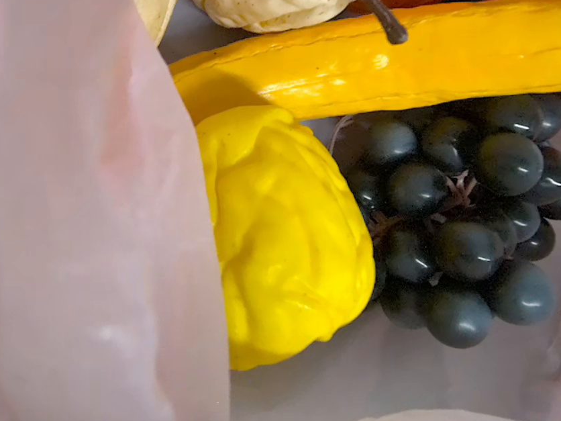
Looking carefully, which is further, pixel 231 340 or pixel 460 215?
pixel 460 215

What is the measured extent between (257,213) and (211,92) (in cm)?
4.3

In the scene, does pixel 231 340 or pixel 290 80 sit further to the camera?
pixel 290 80

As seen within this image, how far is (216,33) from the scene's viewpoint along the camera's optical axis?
155 mm

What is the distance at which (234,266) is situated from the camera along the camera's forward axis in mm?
113

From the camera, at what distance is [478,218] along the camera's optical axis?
0.511ft

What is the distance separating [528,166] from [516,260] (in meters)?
0.027

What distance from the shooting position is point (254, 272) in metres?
0.113

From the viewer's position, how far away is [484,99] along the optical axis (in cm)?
16.1

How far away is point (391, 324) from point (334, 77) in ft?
0.268

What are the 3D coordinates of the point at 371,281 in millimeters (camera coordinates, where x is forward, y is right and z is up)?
(130, 22, -16)

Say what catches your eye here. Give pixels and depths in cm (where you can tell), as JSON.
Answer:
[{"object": "banana", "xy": [508, 47], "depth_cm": 14.6}, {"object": "plastic bag", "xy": [47, 186]}]

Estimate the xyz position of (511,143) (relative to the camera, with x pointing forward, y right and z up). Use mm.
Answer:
(153, 66, 20)

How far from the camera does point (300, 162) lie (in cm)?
12.2

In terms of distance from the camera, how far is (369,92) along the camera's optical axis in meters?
0.146

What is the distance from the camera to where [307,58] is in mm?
138

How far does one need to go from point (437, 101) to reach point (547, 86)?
29 millimetres

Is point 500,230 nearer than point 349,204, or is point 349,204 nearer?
point 349,204
